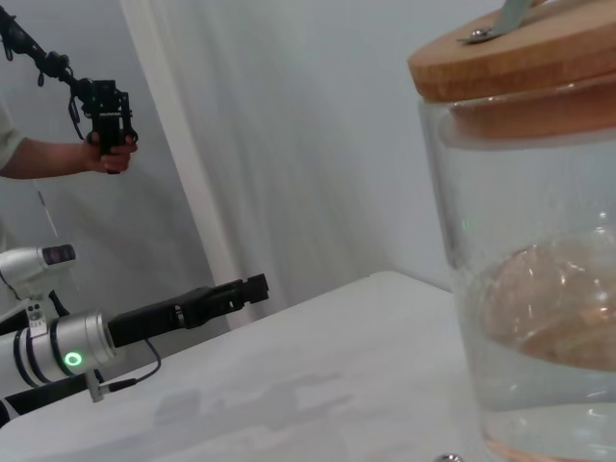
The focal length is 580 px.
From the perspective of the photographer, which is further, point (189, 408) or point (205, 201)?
point (205, 201)

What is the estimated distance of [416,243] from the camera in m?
0.788

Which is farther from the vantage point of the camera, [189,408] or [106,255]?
[106,255]

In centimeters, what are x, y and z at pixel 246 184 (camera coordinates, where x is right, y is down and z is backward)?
(-14.0, -9.9, -120.3)

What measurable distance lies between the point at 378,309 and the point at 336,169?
24.7cm

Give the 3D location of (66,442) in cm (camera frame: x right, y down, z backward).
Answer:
(-26.6, 22.6, -63.3)

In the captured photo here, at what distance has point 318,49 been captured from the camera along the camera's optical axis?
82.8 cm

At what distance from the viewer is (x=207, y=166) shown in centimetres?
135.4

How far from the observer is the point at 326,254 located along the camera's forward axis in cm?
102.0

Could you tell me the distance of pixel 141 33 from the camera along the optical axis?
121.1cm

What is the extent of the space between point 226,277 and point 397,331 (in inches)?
29.78

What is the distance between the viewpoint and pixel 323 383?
0.617 meters

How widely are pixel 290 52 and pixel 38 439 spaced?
621 mm

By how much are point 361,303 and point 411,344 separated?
0.143 meters

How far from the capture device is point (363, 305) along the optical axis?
0.777 m

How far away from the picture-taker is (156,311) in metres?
0.505

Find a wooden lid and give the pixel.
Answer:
[510, 53]

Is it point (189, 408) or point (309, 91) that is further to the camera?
point (309, 91)
